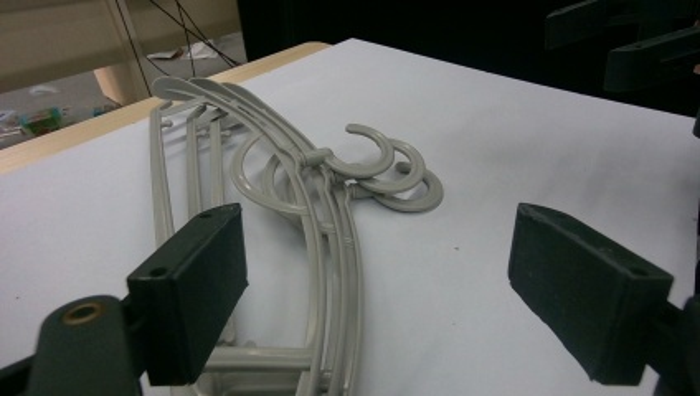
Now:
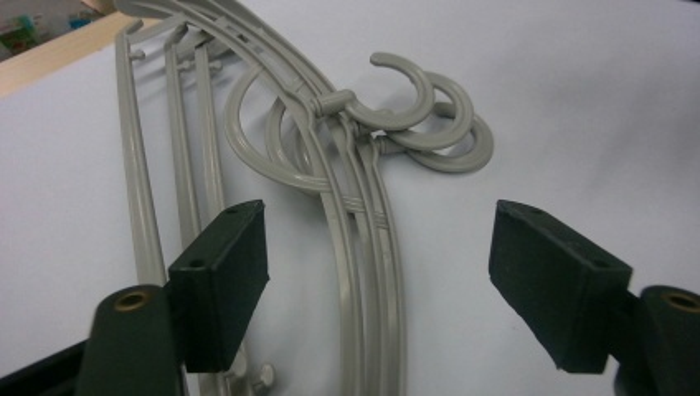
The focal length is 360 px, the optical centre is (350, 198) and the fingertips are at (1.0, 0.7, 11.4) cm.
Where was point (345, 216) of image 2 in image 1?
[319, 236]
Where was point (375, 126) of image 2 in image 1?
[347, 174]
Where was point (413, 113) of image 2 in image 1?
[377, 164]
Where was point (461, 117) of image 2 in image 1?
[415, 169]
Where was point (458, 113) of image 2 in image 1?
[413, 166]
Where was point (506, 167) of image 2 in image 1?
[453, 209]
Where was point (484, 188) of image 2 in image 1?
[435, 224]
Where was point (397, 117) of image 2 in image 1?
[364, 168]
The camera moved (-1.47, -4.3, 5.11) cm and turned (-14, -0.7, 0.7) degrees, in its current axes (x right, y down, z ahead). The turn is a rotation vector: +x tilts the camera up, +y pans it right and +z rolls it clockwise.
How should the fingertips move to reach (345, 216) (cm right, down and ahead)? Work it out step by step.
Same point in image 1: (319, 236)
Lens distortion: small
Without the rotation = (319, 236) rotated by (14, 0.7, -0.7) degrees = (323, 148)
Disparity in y = 148 − 216 = -68 px
Pixels from centre = 148 − 198 = -50 px
Depth = (focal length × move down − pixels from centre × move ahead) ÷ disparity = (360 × (-4.3) − (-50) × 5.11) ÷ (-68) = (-1548 − (-255.5)) ÷ (-68) = -1292.5 ÷ (-68) = 19.0 cm
Right of the camera = (x − centre x) × depth ÷ focal length = (345 − 350) × 19.0 ÷ 360 = -0.3 cm
Down from the camera = (y − centre y) × depth ÷ focal length = (216 − 198) × 19.0 ÷ 360 = 0.9 cm
Offset = (right, down, depth) − fingertips = (-0.3, 0.9, 19.0) − (1.0, 0.7, 11.4) = (-1.3, 0.2, 7.6) cm
Would closing now pinch that exact spot? no
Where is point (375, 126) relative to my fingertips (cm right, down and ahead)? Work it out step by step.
Same point in image 1: (347, 174)
Lens distortion: small
Without the rotation = (347, 174) rotated by (14, 0.7, -0.7) degrees = (351, 82)
Disparity in y = 82 − 126 = -44 px
Pixels from centre = 82 − 198 = -116 px
Depth = (focal length × move down − pixels from centre × move ahead) ÷ disparity = (360 × (-4.3) − (-116) × 5.11) ÷ (-44) = (-1548 − (-592.76)) ÷ (-44) = -955.24 ÷ (-44) = 21.7 cm
Right of the camera = (x − centre x) × depth ÷ focal length = (375 − 350) × 21.7 ÷ 360 = 1.5 cm
Down from the camera = (y − centre y) × depth ÷ focal length = (126 − 198) × 21.7 ÷ 360 = -4.3 cm
Offset = (right, down, depth) − fingertips = (1.5, -4.3, 21.7) − (1.0, 0.7, 11.4) = (0.5, -5.0, 10.3) cm
Would closing now pinch that exact spot? no
